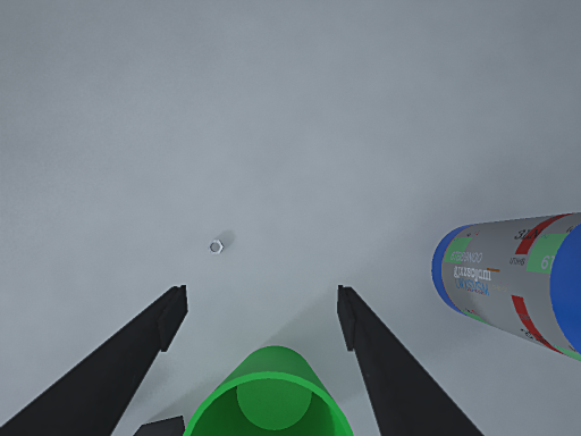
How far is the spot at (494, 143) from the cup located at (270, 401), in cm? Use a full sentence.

The estimated distance from the cup located at (270, 401) to the spot at (494, 143) is 24.3 centimetres.

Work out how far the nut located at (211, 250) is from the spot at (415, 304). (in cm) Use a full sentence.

The distance separating the nut located at (211, 250) and the spot at (415, 304) is roughly 14.9 centimetres.

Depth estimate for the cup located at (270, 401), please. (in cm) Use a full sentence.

The cup located at (270, 401) lies at roughly 22.0 centimetres from the camera.

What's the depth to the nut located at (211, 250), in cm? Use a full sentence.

The distance from the camera to the nut located at (211, 250) is 22.8 centimetres.

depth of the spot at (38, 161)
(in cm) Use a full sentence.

The camera is separated from the spot at (38, 161) by 23.5 centimetres.

